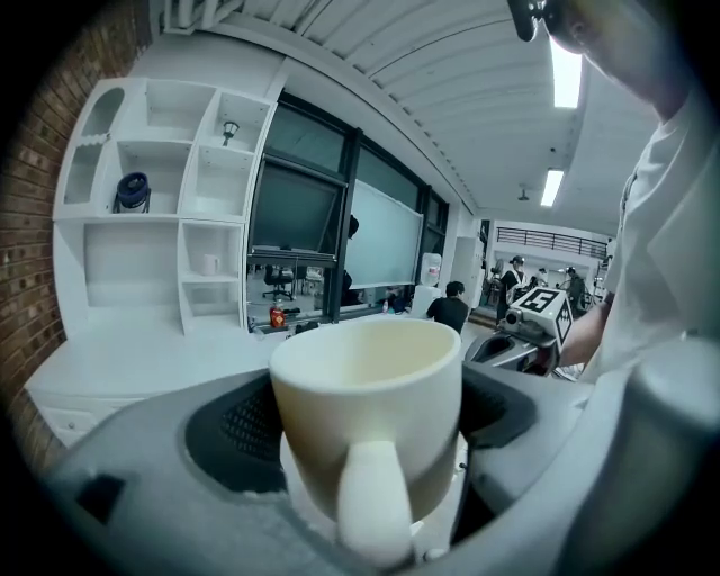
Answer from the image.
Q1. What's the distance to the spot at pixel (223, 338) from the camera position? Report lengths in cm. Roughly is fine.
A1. 62 centimetres

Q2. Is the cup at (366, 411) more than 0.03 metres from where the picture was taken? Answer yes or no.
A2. Yes

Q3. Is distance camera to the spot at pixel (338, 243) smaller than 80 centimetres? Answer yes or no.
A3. No

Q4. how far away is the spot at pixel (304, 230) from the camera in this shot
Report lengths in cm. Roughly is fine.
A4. 152 centimetres

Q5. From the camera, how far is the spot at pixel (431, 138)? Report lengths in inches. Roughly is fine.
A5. 71 inches

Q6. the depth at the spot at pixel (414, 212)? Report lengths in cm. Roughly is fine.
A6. 258 centimetres

